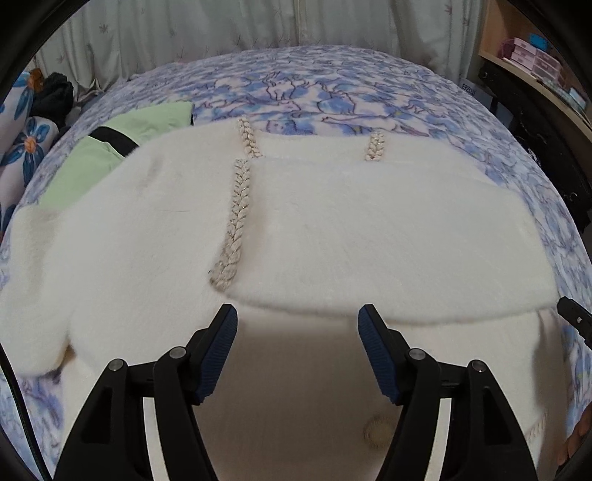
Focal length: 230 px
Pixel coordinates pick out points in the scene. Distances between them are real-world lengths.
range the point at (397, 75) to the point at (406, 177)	0.534 m
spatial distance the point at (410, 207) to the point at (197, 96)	0.443 m
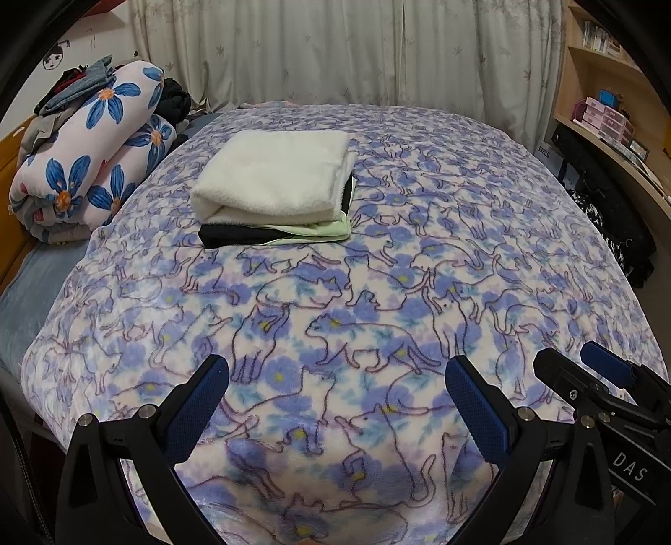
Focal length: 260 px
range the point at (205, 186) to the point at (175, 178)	0.375 m
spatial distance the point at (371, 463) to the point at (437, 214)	0.459 m
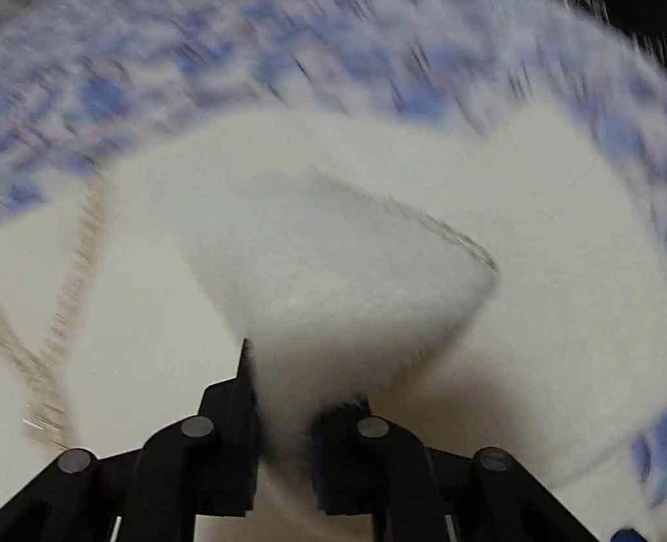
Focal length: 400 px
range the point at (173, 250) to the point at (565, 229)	0.240 m
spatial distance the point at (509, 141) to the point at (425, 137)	0.067 m
